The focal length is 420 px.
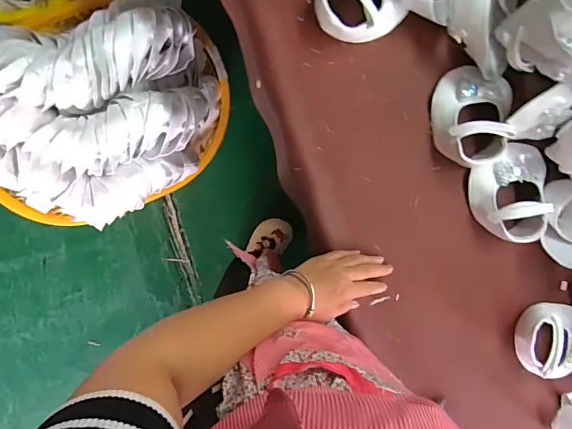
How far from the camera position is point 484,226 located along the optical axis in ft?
2.06

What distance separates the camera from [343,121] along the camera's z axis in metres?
0.60

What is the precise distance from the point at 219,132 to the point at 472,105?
0.60 m

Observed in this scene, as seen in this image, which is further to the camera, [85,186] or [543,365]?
[85,186]

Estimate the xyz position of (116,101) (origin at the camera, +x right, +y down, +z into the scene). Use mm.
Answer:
(-328, -219, 829)

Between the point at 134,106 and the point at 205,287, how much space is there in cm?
67.8

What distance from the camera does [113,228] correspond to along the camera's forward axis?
128.3 centimetres

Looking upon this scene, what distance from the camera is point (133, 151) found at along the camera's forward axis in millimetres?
859

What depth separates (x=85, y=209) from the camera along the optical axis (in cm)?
92.0

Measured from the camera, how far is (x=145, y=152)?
2.839 ft

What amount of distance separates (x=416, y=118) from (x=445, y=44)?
0.353 feet

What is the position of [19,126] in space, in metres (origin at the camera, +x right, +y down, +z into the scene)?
(-0.545, -0.179, 0.870)

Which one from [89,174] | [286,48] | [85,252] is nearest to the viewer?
[286,48]

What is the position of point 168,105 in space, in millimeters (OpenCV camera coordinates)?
(-229, -212, 835)

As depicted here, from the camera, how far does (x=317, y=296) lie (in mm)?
539

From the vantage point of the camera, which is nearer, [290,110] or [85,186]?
[290,110]

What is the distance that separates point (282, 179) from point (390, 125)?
0.17 metres

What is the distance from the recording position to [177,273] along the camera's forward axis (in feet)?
4.33

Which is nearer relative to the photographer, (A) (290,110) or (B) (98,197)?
(A) (290,110)

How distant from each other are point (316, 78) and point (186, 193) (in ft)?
2.65

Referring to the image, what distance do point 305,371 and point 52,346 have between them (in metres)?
1.17

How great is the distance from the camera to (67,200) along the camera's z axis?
0.91m

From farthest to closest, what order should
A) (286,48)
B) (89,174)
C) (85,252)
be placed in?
(85,252), (89,174), (286,48)
